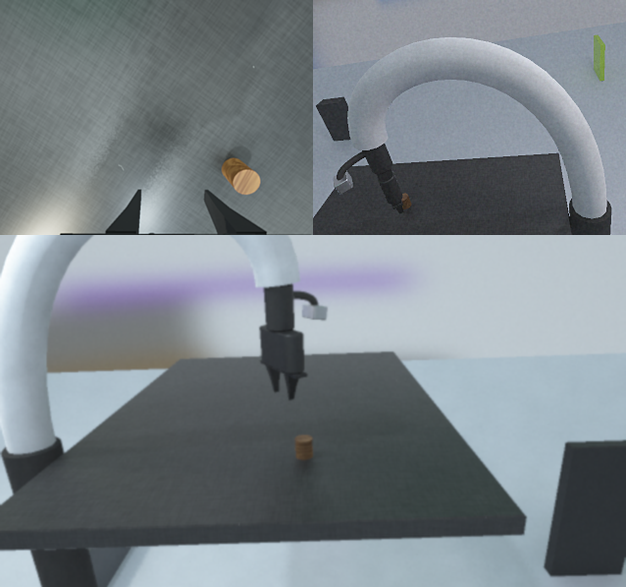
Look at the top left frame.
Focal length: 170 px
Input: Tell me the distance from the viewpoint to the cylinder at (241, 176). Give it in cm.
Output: About 18 centimetres
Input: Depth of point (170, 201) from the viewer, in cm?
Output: About 22 centimetres
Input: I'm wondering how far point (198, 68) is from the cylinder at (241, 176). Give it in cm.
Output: About 13 centimetres
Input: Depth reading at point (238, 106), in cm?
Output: About 20 centimetres
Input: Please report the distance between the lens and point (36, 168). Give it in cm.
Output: About 21 centimetres
